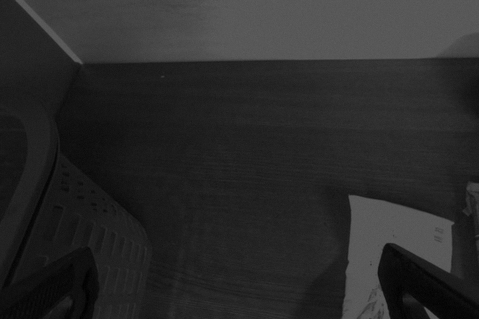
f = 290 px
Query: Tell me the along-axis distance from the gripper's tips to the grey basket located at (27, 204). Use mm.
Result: About 71 mm
